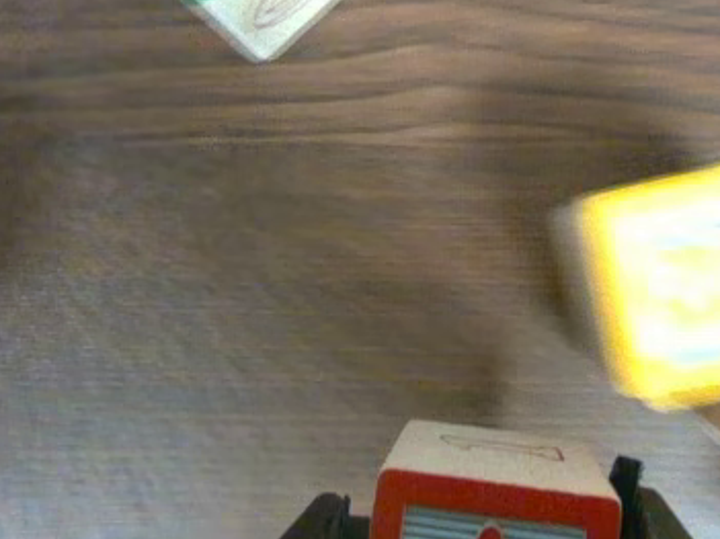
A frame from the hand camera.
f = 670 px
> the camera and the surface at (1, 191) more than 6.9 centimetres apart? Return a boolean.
True
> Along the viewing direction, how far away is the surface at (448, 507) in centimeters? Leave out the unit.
8
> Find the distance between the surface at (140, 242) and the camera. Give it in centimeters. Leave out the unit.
13
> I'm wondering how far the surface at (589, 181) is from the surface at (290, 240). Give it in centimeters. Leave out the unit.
6
